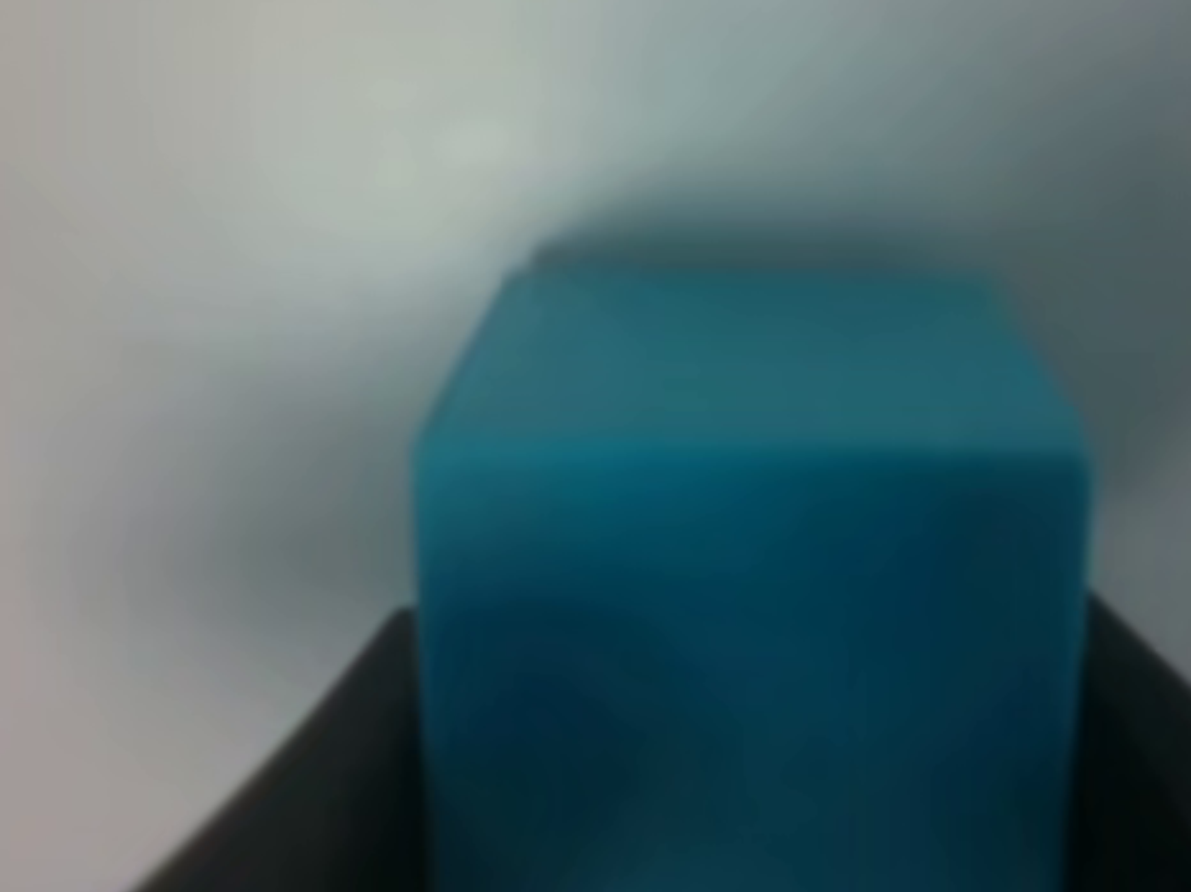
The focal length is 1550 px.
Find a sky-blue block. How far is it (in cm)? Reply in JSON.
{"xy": [752, 525], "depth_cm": 9.3}
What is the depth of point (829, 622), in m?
0.09
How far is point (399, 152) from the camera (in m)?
0.13
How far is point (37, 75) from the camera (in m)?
0.13
